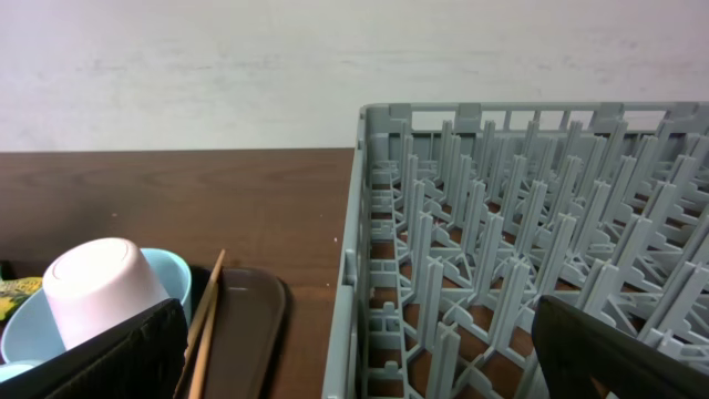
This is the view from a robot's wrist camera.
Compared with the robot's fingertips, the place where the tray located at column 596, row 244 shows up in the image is higher.
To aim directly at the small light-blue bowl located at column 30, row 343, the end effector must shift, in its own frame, down.
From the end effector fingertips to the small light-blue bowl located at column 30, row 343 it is 11 inches.
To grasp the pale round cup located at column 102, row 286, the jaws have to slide left.
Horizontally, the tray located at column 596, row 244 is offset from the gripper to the right.
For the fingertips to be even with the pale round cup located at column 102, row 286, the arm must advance 4 inches.
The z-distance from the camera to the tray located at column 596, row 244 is 14 inches.
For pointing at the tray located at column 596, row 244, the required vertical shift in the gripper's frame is down.
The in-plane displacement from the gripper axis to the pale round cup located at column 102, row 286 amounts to 6 inches left and 3 inches down.
